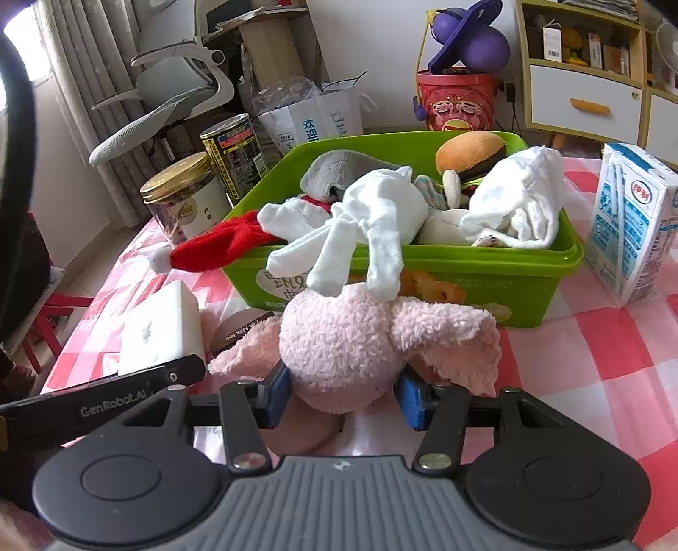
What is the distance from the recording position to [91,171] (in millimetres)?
1113

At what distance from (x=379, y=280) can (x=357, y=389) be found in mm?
41

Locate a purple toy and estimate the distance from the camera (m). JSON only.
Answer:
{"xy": [470, 38], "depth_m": 0.619}

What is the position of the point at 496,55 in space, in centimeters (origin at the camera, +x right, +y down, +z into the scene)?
(44.5, -68.7, 62.8)

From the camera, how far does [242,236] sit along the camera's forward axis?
0.625 feet

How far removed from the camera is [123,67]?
93.4 centimetres

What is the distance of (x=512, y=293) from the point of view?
0.164 metres

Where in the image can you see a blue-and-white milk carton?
(631, 225)

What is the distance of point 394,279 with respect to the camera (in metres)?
0.118

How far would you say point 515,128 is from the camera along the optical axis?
0.875 m

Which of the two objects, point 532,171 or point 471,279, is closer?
point 532,171

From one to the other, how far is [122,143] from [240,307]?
35.82 inches

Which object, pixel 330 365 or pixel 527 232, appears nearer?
pixel 330 365

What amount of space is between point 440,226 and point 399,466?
0.559ft

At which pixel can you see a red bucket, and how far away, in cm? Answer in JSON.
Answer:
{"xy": [458, 101], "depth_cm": 78.6}

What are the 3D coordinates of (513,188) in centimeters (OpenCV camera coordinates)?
(9.0, -5.5, 14.0)

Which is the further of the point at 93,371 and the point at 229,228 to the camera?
the point at 93,371

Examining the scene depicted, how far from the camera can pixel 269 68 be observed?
983 mm

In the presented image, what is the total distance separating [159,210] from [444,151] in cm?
27.7

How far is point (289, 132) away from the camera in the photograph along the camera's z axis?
96.4 centimetres
